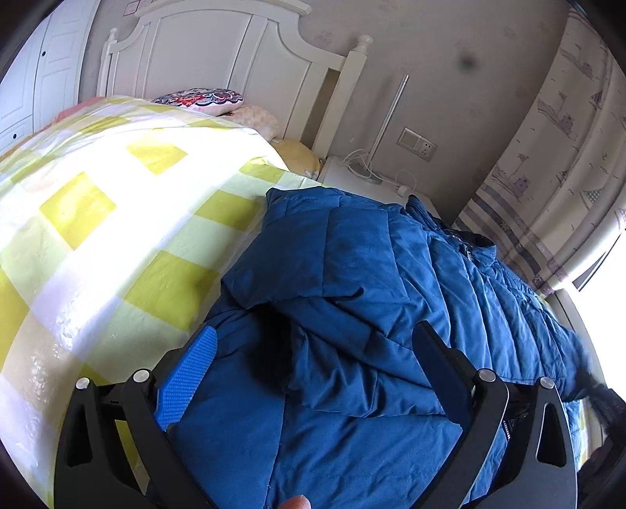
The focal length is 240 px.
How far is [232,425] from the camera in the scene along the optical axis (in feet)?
0.306

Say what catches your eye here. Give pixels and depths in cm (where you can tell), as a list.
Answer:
- patterned curtain (548,157)
- large blue puffer jacket (372,255): 14.1 cm
- yellow-and-white checked cover (98,215)
- white nightstand (340,177): 79.9 cm
- white headboard (219,51)

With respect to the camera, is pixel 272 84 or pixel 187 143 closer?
pixel 187 143

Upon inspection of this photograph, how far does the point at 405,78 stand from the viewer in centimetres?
69.1

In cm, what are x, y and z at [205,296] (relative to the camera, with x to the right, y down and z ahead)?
(-7.7, 2.7, 15.9)

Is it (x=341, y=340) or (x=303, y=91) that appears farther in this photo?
(x=303, y=91)

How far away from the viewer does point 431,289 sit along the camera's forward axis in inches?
5.37

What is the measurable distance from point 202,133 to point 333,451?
0.337m

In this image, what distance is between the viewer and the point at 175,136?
0.732 feet

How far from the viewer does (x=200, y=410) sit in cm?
9.3

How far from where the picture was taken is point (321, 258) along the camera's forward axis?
13.9 centimetres

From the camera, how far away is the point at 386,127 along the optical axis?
860mm

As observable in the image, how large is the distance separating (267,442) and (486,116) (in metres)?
1.232

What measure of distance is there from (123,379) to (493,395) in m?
0.177

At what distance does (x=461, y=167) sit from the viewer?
90.9 cm

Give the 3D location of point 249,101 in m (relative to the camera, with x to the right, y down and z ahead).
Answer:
(-0.272, -0.661, 0.834)

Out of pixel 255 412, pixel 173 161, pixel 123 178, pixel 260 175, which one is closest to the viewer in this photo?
pixel 255 412

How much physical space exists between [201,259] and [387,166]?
975 mm
